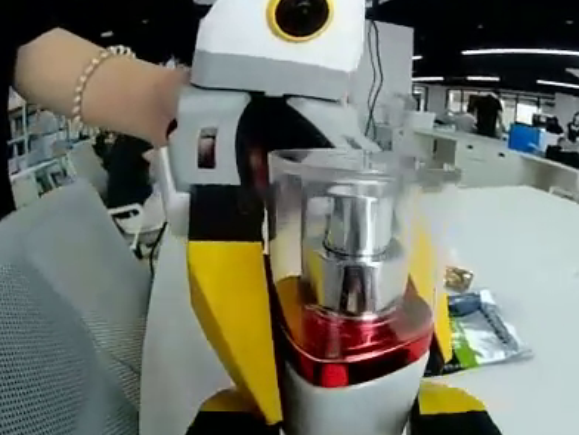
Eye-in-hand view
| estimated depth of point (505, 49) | 3778 millimeters |
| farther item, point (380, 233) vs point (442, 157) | point (442, 157) |
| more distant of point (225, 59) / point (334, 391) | point (225, 59) |
